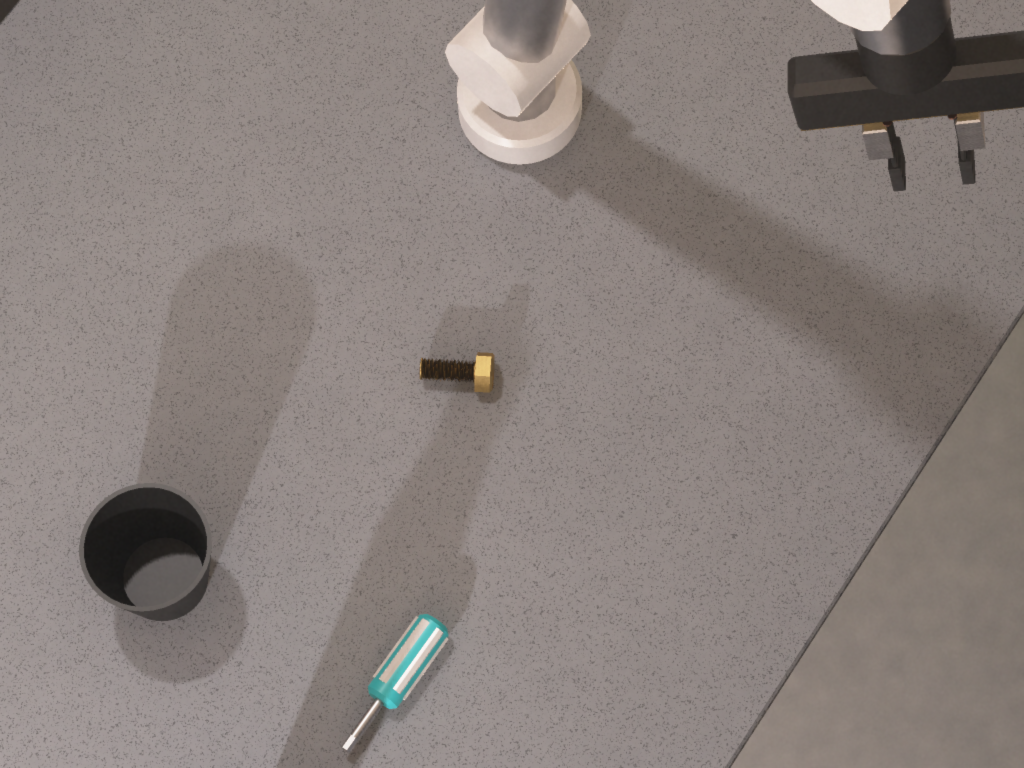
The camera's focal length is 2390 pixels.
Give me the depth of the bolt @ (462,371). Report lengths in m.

1.62

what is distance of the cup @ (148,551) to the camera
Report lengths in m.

1.60

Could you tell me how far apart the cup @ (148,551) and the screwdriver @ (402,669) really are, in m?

0.19

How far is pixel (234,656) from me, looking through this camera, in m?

1.58

